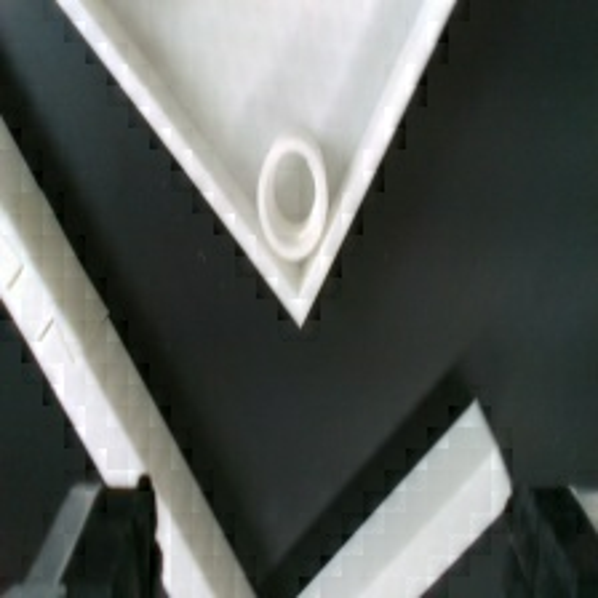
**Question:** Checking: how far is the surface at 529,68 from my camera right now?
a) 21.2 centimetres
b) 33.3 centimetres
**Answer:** a

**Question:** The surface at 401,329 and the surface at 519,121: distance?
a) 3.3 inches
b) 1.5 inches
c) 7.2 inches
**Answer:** a

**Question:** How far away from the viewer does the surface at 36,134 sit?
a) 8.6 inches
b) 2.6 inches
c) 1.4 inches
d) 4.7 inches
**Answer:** a

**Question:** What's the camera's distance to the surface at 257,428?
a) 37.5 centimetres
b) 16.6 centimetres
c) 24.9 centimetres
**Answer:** c

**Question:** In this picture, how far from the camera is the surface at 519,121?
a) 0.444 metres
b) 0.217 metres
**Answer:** b

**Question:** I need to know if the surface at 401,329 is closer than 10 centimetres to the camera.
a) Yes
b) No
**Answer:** b

